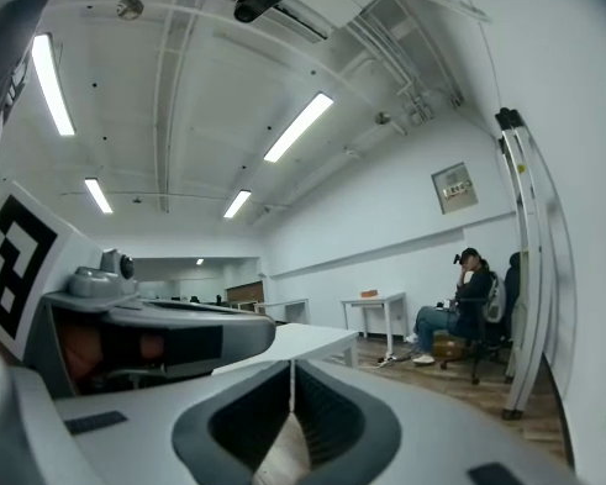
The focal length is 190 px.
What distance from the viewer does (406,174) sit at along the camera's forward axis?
97.40 inches

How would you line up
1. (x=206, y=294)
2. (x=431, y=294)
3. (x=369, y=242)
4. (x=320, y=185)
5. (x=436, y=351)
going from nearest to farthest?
1. (x=436, y=351)
2. (x=431, y=294)
3. (x=369, y=242)
4. (x=320, y=185)
5. (x=206, y=294)

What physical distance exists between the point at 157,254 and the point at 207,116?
3.467 metres

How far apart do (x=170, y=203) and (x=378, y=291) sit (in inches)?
194.16

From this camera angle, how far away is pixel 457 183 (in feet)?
6.376

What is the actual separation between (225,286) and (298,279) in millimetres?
3219

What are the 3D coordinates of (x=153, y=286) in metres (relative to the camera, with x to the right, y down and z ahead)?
(-4.713, 1.282, 4.764)

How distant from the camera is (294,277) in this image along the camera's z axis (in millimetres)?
4630

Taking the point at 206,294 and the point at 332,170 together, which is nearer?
the point at 332,170

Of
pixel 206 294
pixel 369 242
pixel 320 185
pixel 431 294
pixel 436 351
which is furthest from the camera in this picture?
pixel 206 294

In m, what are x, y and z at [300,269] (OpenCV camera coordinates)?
(-0.057, 0.651, 4.425)

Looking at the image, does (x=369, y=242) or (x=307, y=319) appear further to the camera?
(x=307, y=319)

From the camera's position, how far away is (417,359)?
158.3cm

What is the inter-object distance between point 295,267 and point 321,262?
0.899 metres

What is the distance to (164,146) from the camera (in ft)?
8.054

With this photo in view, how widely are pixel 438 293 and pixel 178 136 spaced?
14.148ft

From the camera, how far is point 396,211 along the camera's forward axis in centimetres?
260.1

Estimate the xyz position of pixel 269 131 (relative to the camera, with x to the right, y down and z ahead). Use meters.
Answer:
(-0.503, -1.757, 2.735)

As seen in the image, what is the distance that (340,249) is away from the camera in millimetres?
3438

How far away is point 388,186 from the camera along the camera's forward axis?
270.8cm

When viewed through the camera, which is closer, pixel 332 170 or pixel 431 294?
pixel 431 294

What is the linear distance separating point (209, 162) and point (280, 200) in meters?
1.799

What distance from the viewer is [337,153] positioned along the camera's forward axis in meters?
2.960
